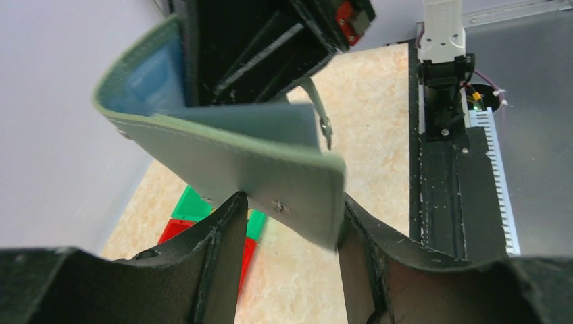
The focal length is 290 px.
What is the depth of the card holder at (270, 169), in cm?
10.2
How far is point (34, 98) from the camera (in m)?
0.615
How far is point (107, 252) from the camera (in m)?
0.700
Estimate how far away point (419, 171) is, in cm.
53.6
